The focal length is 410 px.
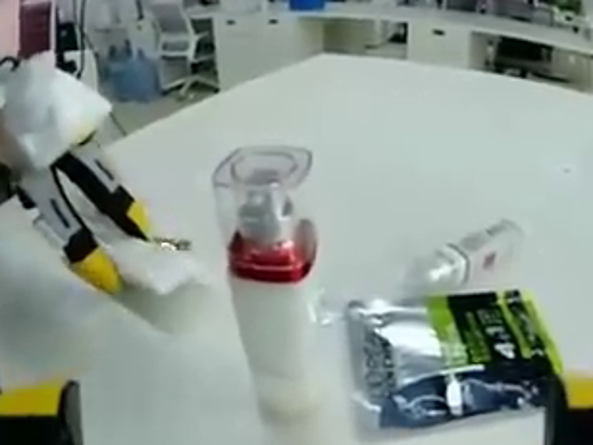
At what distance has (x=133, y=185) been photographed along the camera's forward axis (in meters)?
0.511

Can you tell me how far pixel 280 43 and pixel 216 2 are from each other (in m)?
1.039

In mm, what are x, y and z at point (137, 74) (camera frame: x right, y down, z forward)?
(-1404, -1281, 3188)

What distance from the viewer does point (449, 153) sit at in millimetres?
534

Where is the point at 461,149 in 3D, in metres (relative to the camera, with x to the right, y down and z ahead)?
(0.238, -0.105, 0.546)

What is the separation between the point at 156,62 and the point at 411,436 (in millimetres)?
3612

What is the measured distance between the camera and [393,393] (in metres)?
0.237

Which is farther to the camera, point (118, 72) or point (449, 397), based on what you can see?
point (118, 72)

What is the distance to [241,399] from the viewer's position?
247mm

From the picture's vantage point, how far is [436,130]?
608 mm

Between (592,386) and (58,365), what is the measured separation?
33.2 centimetres

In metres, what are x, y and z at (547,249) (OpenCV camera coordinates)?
(0.248, 0.030, 0.345)

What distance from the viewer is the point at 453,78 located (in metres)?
0.895

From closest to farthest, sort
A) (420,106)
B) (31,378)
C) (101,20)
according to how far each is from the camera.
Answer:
(31,378), (420,106), (101,20)

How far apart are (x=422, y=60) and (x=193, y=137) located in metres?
1.958

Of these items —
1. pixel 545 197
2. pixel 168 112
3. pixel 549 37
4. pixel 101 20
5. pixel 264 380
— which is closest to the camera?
pixel 264 380

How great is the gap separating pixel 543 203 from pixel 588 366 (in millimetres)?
240

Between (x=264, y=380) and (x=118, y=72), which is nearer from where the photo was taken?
(x=264, y=380)

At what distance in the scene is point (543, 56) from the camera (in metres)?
2.534

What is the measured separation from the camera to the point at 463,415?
0.705 feet

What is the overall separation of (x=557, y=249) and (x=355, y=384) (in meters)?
0.252

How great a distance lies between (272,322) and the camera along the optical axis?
0.604 feet

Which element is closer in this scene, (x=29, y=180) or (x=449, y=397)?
(x=449, y=397)
